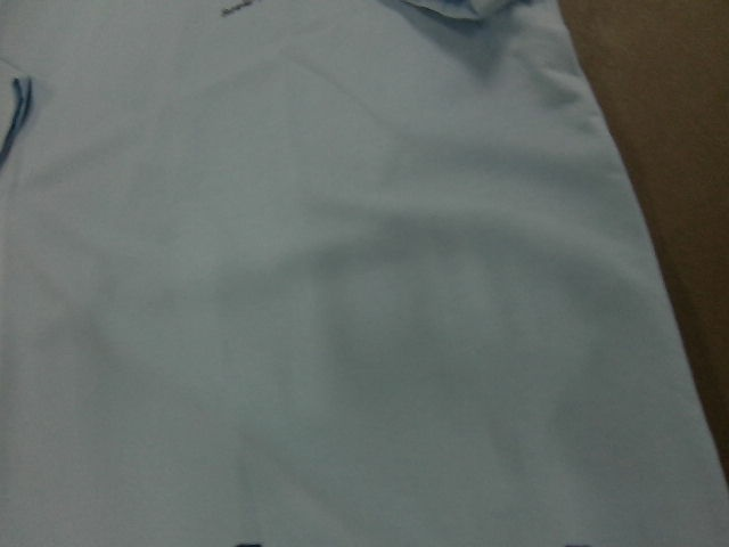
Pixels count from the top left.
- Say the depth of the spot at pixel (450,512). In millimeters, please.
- Looks like 199 millimeters.
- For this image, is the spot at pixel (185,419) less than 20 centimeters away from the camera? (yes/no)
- no
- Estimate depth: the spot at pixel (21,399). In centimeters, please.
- Close to 29.1 centimeters.
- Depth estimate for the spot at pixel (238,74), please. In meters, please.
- It's 0.286 meters away.
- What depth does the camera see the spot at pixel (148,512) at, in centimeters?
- It's 24.6 centimeters away.
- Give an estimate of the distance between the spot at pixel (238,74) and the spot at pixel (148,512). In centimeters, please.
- Estimated: 22.5 centimeters.
